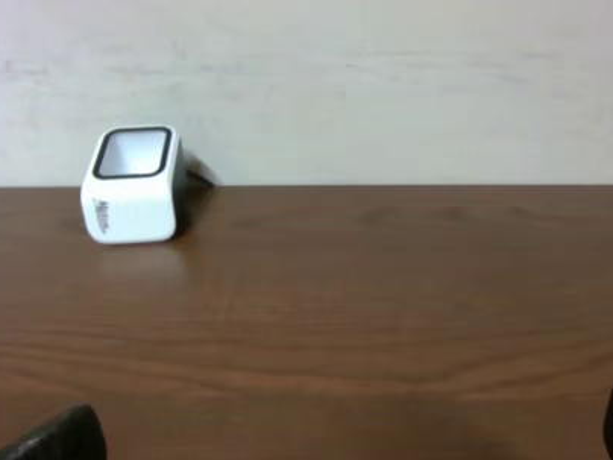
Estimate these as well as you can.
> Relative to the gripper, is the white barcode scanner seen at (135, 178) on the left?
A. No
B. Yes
B. Yes
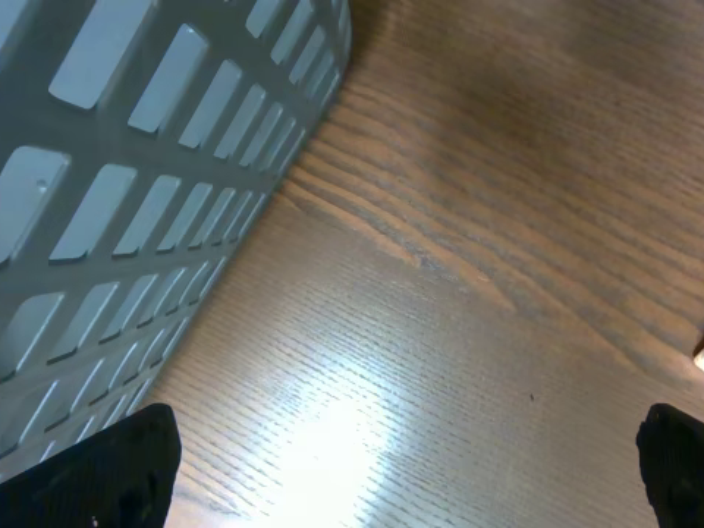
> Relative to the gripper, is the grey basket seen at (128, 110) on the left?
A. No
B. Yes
B. Yes
